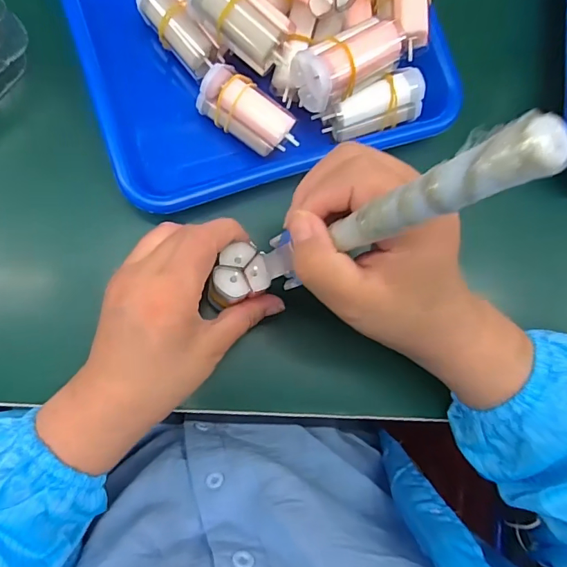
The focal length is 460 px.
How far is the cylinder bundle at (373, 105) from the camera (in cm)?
31.7
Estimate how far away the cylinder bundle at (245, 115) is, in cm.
30.9
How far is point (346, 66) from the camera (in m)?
0.272
